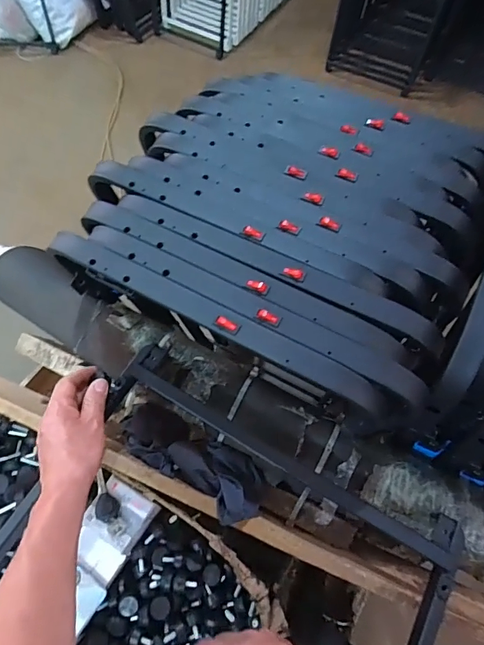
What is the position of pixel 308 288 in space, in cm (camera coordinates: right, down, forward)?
(7.8, -4.0, 49.3)

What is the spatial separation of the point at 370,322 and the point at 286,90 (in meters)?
0.452

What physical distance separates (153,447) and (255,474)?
15.2 centimetres

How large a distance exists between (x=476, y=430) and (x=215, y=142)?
51.9cm

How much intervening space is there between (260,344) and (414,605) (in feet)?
1.231

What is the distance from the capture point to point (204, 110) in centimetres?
66.1

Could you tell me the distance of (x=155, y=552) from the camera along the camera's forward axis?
633 millimetres

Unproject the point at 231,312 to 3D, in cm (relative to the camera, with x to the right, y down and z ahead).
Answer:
(-1.1, -1.1, 47.0)

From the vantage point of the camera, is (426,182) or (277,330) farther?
(426,182)

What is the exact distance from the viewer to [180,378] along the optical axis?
63.5 cm

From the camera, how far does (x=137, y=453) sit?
24.20 inches

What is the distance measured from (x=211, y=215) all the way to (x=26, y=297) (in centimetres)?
38.3

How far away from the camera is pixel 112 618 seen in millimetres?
593

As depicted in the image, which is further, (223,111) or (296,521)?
(223,111)

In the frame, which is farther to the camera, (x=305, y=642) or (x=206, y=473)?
(x=305, y=642)

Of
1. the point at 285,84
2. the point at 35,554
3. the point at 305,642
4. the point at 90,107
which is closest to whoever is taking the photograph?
the point at 35,554

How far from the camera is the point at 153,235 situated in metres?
0.527

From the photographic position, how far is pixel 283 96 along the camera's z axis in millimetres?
680

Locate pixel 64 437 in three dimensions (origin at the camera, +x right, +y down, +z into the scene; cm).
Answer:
(-19.8, 12.8, 46.8)

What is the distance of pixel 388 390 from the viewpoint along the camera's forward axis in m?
0.441

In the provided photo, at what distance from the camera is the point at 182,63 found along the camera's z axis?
8.094ft

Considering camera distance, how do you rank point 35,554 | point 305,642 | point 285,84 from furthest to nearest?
point 285,84, point 305,642, point 35,554
